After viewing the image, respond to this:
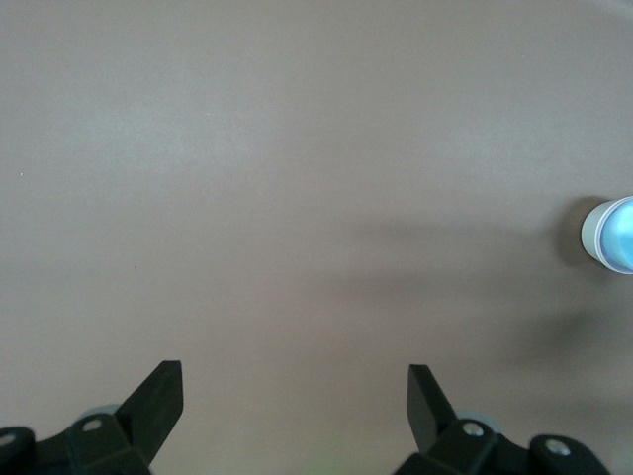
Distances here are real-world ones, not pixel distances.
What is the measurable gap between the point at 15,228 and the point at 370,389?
0.60 meters

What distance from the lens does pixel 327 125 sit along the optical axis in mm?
566

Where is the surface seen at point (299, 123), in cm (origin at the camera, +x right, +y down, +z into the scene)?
(-3.0, -17.4, 56.3)

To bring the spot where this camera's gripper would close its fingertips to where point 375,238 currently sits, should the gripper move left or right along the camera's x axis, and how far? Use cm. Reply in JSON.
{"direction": "right", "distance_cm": 9.7}

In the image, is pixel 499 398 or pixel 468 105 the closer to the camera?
pixel 468 105

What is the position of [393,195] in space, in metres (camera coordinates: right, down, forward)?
(0.113, -0.071, 0.589)

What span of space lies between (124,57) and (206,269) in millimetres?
323

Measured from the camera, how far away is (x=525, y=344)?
2.112 feet

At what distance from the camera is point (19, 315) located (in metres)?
0.58

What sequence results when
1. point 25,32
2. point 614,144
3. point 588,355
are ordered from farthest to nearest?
point 588,355 → point 614,144 → point 25,32

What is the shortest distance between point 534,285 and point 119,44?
2.397 ft

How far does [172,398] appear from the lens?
0.14m

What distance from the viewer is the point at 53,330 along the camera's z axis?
1.940ft

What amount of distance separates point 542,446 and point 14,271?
2.307ft

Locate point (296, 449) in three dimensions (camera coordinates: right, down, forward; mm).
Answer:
(-40, 354, 649)

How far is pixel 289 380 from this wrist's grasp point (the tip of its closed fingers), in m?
0.49

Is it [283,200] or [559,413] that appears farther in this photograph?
[559,413]

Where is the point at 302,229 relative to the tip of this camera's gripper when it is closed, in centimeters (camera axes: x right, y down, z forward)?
(-1.6, -8.2, 42.4)

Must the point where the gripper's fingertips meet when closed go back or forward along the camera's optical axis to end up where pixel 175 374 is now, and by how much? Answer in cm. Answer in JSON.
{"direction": "back", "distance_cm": 1.9}

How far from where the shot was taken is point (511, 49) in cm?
56.4

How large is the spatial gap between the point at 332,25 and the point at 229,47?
150 mm

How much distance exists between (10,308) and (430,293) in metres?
0.65

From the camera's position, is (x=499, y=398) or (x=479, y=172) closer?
(x=479, y=172)

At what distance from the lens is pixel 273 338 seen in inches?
24.20

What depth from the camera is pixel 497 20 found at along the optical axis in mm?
556

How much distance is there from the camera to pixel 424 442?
126 mm

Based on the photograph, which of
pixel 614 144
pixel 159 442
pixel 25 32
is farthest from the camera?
pixel 614 144
